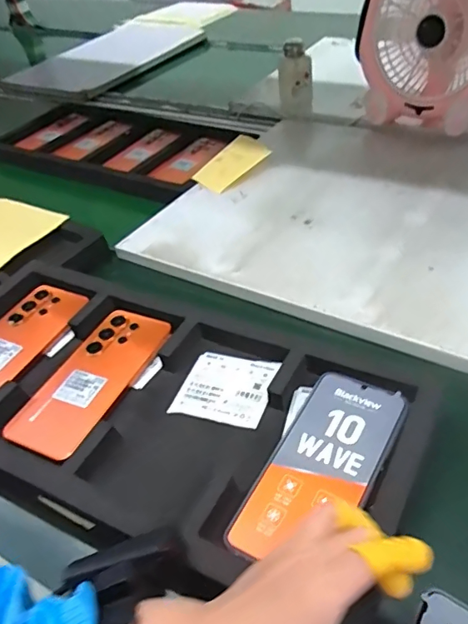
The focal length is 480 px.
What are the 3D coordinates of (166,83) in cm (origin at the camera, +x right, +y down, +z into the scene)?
(-17.6, -60.4, 140.8)

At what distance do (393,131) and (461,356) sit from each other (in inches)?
21.78

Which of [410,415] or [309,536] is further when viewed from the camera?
[410,415]

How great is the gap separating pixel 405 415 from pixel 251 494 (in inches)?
5.39

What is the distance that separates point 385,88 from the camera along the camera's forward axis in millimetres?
834

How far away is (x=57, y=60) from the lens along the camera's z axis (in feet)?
4.761

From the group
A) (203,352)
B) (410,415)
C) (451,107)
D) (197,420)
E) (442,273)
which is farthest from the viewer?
(451,107)

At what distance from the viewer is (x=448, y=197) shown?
2.152 feet

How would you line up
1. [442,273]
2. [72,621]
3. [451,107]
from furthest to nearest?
[451,107]
[442,273]
[72,621]

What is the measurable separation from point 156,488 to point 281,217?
1.416 feet

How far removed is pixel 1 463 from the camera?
398 mm

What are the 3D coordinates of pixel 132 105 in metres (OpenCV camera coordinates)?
(-0.225, -0.463, 1.194)

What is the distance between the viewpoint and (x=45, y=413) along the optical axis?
0.446 meters

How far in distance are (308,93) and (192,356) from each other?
2.254 ft

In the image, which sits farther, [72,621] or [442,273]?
[442,273]

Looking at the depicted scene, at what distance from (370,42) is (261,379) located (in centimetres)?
64.2

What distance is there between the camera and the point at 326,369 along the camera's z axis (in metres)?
0.416

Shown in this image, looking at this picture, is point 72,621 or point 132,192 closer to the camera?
point 72,621

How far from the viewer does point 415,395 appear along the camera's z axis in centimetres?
37.4

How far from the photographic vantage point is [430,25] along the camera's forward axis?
752 mm

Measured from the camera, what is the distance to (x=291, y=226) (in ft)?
2.176

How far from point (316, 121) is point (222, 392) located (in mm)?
700

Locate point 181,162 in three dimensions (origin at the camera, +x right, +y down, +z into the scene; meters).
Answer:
(-0.087, -0.257, 0.897)
